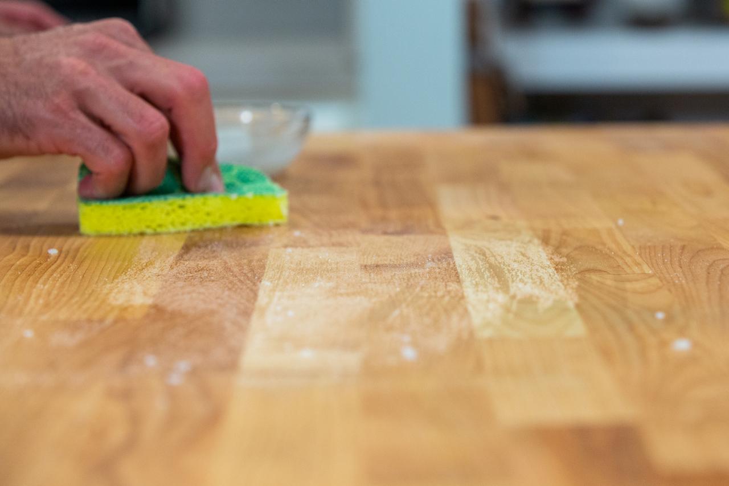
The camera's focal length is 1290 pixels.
the sponge seen at (187, 205) observed depth:
693 millimetres.
the clear glass bowl seen at (260, 134)–the sponge seen at (187, 205) distance:
136 millimetres.
the sponge seen at (187, 205) size along longest axis:
112 millimetres.
